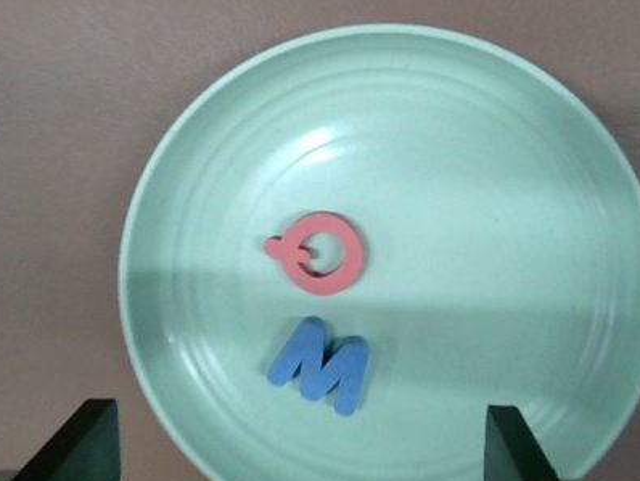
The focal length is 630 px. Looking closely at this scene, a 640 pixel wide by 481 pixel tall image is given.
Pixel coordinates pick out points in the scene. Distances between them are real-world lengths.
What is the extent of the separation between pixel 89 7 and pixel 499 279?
19.6 cm

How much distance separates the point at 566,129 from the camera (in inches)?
8.42

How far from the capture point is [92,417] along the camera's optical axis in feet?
0.47

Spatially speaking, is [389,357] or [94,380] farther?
[94,380]

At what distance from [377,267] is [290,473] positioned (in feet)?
0.30

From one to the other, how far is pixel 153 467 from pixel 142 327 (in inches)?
3.08

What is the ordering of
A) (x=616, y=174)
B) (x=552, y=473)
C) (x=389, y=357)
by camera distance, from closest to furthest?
(x=552, y=473)
(x=616, y=174)
(x=389, y=357)

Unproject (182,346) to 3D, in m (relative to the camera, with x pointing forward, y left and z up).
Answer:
(0.257, 0.055, -0.043)

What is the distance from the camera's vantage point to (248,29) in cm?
24.1

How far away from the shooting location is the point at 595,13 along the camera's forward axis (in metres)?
0.22

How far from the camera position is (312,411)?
265mm

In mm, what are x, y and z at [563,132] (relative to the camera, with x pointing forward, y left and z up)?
(215, -86, 38)

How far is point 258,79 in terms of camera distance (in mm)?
224

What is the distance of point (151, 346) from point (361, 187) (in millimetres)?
103

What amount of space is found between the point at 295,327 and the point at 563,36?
0.15 metres

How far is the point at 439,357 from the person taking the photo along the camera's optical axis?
0.834 ft

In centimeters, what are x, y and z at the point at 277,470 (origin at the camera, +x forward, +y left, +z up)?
(26.3, 1.7, -9.4)

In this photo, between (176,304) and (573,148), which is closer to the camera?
(573,148)

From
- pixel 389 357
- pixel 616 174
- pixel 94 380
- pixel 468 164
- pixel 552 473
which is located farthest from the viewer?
pixel 94 380

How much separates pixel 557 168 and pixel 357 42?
0.283 ft

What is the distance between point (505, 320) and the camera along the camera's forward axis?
247mm

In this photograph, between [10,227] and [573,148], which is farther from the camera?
[10,227]

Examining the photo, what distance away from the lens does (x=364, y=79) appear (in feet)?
0.75
